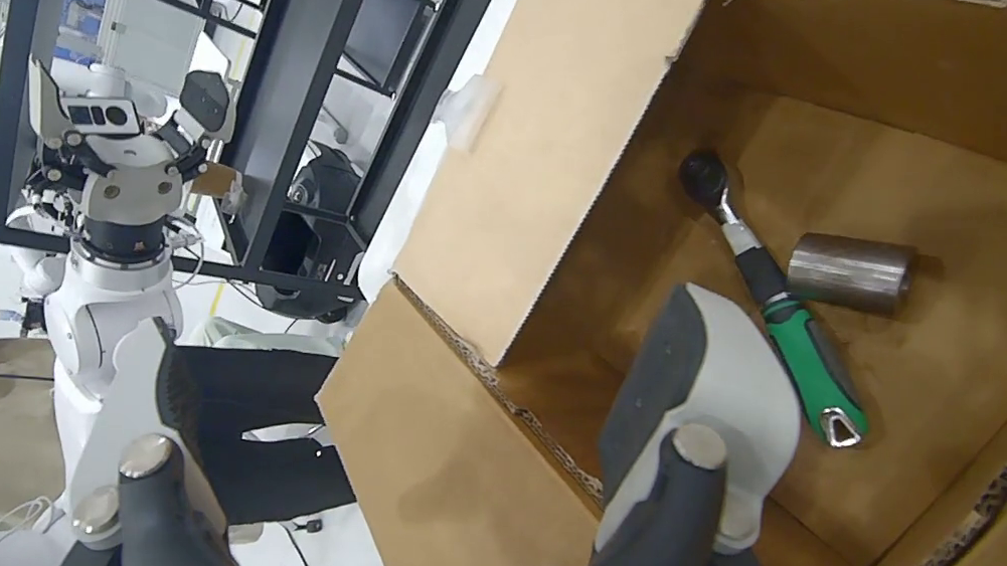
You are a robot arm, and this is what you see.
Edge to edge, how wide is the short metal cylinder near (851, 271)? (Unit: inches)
approximately 1.5 inches

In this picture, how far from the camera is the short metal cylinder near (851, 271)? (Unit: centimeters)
approximately 24.3 centimeters

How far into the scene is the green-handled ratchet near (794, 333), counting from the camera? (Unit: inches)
approximately 10.6 inches

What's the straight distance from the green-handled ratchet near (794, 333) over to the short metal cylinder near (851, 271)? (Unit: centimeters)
approximately 4.7 centimeters

